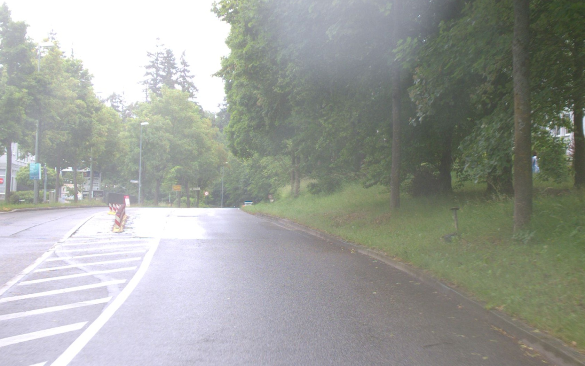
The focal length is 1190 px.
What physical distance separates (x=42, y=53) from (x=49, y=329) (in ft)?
164

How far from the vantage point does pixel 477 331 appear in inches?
435

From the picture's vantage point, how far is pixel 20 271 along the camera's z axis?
53.5 feet

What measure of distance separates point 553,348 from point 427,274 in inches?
258

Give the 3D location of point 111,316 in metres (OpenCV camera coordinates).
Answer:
(-1.76, 1.28, 11.59)

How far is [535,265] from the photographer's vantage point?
48.4ft

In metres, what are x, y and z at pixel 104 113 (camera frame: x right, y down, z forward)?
(-11.98, -4.38, 75.92)

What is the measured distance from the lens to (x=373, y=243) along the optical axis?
2251 cm

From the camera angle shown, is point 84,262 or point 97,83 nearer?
point 84,262

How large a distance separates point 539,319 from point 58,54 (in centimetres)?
5650

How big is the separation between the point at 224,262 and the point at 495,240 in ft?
13.6

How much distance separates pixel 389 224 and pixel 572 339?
1684 centimetres

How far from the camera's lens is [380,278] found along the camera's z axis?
633 inches

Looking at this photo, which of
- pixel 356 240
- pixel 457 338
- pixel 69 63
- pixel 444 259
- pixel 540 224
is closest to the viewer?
pixel 457 338

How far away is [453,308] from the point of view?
12971 mm

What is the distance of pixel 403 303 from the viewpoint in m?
13.1

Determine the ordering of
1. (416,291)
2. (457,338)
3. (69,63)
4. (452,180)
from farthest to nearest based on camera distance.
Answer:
(69,63), (452,180), (416,291), (457,338)

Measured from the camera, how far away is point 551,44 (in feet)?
72.5

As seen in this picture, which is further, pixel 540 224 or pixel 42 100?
pixel 42 100

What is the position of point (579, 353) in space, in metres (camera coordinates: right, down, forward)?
(2.14, 1.26, 8.90)

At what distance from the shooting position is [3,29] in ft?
186

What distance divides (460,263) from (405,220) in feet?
32.5
